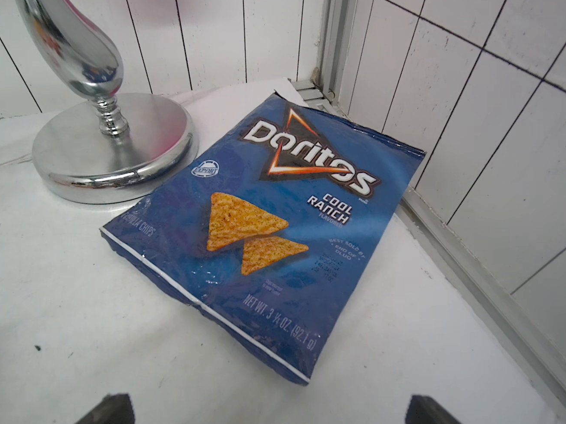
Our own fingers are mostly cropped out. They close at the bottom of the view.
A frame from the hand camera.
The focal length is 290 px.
1. The chip bag seen at (253,236) is on the left or the right of the end effector? Tell me briefly.
From what I can see, left.
2. distance from camera to the chip bag seen at (253,236) (inches)? Answer in a sentence.
It's 8.3 in away.
